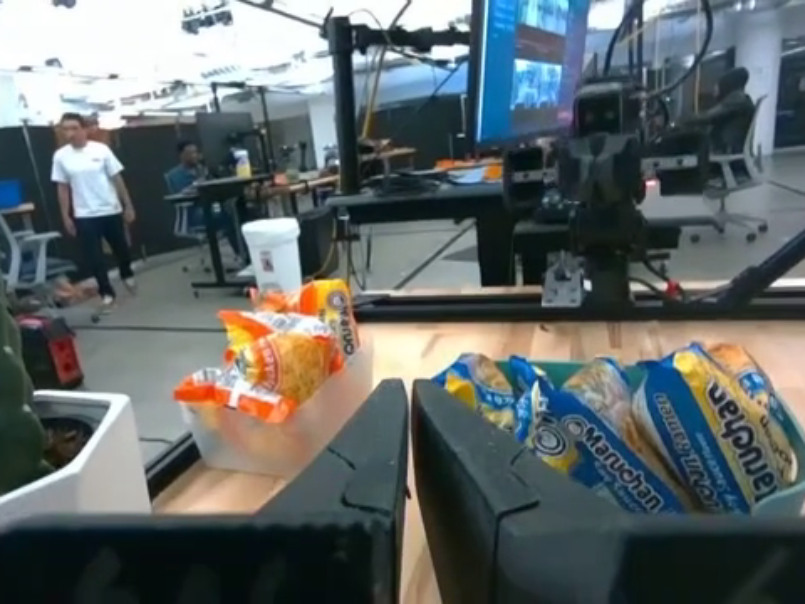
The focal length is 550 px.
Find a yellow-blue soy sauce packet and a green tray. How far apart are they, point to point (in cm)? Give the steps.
Yellow-blue soy sauce packet: at (695, 410), depth ≈ 27.6 cm
Green tray: at (792, 497), depth ≈ 25.8 cm
Difference across the image ≈ 5.3 cm
Depth difference = 27.6 − 25.8 = 1.8 cm
Distance = √(difference across the image² + depth difference²) = √(5.3² + 1.8²) = 5.6 cm
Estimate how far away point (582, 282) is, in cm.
77.5
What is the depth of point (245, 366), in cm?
44.7
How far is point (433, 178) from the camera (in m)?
1.261
